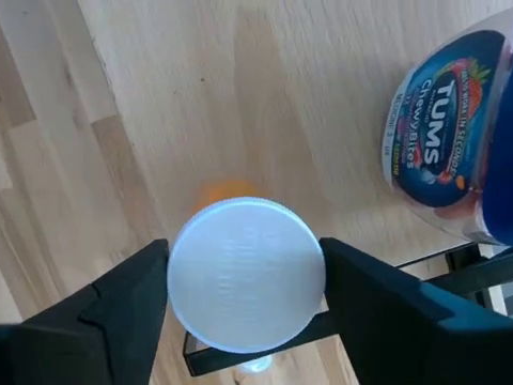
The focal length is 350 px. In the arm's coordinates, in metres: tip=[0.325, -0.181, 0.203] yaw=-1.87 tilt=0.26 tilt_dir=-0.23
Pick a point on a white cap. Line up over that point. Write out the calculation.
White cap: pixel (246, 278)
Spot straight below the gripper: (249, 251)
Gap right in the image ≈ -0.002 m
Gap up in the image ≈ -0.004 m
Image right, in the arm's axes = (cos(yaw), sin(yaw)) = (cos(-1.87), sin(-1.87)) = (-0.295, -0.956)
Image up, in the arm's axes = (-sin(yaw), cos(yaw)) = (0.956, -0.295)
Move = gap right · image right + gap up · image up = -0.002 · (-0.295, -0.956) + (-0.004) · (0.956, -0.295) = (-0.003, 0.003) m
Goal = tip + move = (0.325, -0.181) + (-0.003, 0.003) = (0.322, -0.178) m
Length of the move = √((-0.003)² + 0.003²) = 0.004 m
Already lined up (within 0.02 m)? 0.004 < 0.02, so yes
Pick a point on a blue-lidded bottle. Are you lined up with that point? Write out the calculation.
Blue-lidded bottle: pixel (467, 139)
Spot straight below the gripper: (249, 251)
Gap right in the image ≈ 0.066 m
Gap up in the image ≈ 0.035 m
Image right, in the arm's axes = (cos(yaw), sin(yaw)) = (cos(-1.87), sin(-1.87)) = (-0.295, -0.956)
Image up, in the arm's axes = (-sin(yaw), cos(yaw)) = (0.956, -0.295)
Move = gap right · image right + gap up · image up = 0.066 · (-0.295, -0.956) + 0.035 · (0.956, -0.295) = (0.014, -0.073) m
Goal = tip + move = (0.325, -0.181) + (0.014, -0.073) = (0.339, -0.254) m
Length of the move = √(0.014² + (-0.073)²) = 0.074 m
Lined up (within 0.02 m)? 0.074 ≥ 0.02, so no
